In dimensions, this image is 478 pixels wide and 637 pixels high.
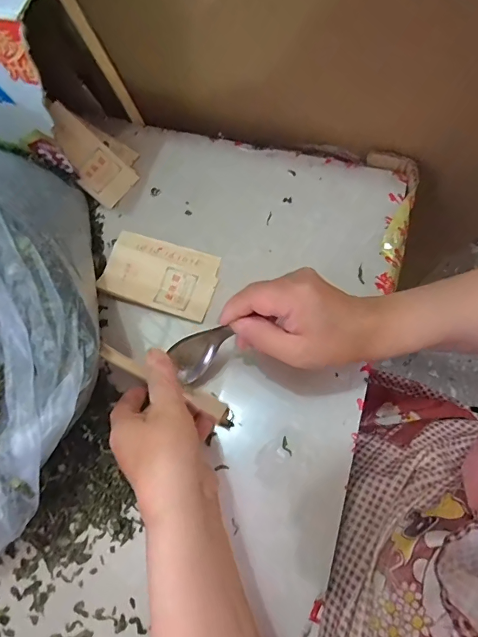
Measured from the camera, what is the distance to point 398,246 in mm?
414

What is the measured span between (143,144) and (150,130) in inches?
0.88

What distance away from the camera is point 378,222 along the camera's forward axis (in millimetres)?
426

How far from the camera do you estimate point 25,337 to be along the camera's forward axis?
29.0cm

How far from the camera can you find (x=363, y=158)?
1.478 ft

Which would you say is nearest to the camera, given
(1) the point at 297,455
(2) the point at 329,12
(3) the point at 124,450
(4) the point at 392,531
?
(3) the point at 124,450

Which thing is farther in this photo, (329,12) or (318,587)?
(329,12)

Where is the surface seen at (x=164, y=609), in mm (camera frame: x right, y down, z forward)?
(-41, 161, 223)

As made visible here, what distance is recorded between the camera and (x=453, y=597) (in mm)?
216

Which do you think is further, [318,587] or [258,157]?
[258,157]

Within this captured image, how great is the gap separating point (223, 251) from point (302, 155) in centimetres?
15.1

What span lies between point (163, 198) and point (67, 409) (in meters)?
0.260

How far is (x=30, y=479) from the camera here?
0.285 m

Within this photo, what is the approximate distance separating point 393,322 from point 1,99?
371 millimetres

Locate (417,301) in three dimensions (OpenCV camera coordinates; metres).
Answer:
(0.140, -0.013, 0.317)

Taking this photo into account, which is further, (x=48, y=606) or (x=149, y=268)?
(x=149, y=268)

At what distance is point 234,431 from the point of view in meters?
0.356

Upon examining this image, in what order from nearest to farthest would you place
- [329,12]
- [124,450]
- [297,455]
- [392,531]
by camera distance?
[124,450] → [392,531] → [297,455] → [329,12]

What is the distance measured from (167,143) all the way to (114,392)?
0.963 ft

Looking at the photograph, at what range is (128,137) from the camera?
48.3cm

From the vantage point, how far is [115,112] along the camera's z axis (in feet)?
1.620

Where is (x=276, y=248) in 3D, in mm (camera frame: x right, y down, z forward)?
(39, -73, 421)

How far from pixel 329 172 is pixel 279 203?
0.069m
